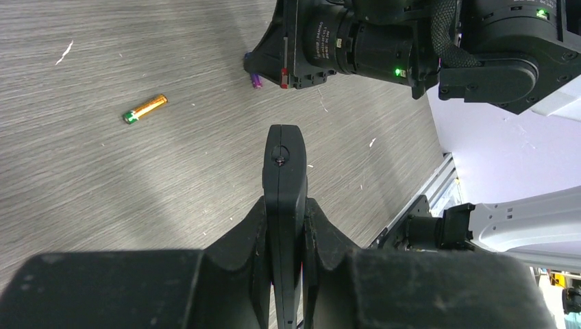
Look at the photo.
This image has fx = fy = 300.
Distance of the spot at x=451, y=41 from the lens?
about 19.4cm
Find the depth of the spot at x=483, y=240.
about 44.0cm
Tell me the distance from the viewpoint to the spot at x=500, y=242.
about 42.5cm
Distance of the spot at x=258, y=131 from the lens?
about 36.9cm
Depth estimate for the spot at x=333, y=96, please.
about 47.2cm
In three-dimensional space, how far apart are the spot at x=338, y=205 and the spot at x=88, y=21?
about 37.2cm
Estimate how far from the lens the spot at x=338, y=205 is.
about 45.7cm
